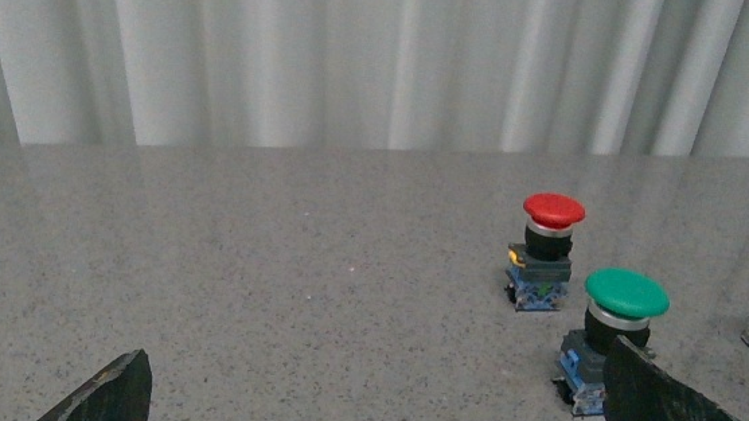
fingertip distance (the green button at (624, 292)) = 22 centimeters.
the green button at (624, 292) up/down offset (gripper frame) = 8 centimeters down.
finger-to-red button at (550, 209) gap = 28 centimeters.
